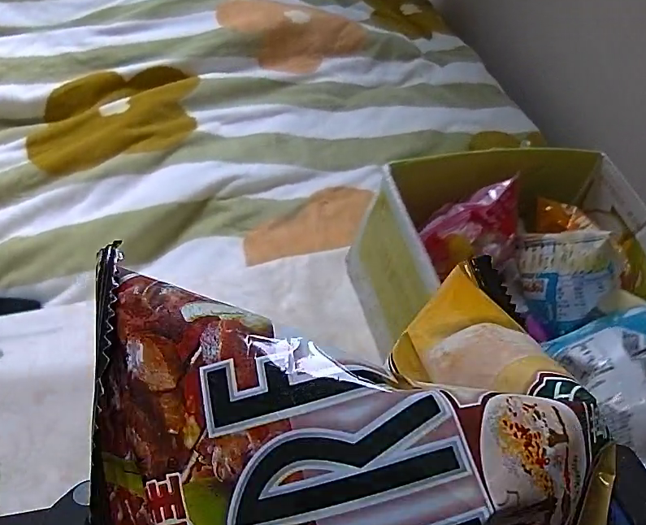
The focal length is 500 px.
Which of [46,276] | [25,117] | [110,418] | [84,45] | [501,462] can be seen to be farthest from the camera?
[84,45]

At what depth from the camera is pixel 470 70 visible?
101.8 cm

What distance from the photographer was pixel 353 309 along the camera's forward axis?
41.4 centimetres

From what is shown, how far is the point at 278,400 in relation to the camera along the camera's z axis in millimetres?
80

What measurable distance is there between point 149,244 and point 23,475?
0.362 metres

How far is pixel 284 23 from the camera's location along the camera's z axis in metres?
0.868

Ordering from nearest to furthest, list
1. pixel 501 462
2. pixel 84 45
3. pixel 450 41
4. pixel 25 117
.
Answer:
pixel 501 462
pixel 25 117
pixel 84 45
pixel 450 41

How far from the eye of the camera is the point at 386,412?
0.074m

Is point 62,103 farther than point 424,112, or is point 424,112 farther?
point 424,112

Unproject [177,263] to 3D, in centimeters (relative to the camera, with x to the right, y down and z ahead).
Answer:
(-17.6, 0.1, 58.8)

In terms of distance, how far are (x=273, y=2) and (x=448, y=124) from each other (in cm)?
42.6

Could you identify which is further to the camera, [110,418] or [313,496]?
[110,418]

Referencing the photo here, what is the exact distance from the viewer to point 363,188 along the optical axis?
2.532ft

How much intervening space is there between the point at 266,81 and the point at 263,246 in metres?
0.342

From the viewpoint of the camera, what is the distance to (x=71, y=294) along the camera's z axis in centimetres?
53.2

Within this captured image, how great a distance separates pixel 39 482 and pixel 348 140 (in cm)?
68.6

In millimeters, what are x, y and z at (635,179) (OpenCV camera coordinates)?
(655, -180, 904)

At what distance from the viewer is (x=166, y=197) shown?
0.621 m

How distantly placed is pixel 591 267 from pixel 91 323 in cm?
35.6

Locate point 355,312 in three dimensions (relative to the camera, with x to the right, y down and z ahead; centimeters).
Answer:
(2.6, 4.1, 41.2)

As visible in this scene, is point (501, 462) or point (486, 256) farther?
point (486, 256)

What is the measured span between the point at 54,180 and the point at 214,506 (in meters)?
0.655

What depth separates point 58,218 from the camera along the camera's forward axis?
1.885ft
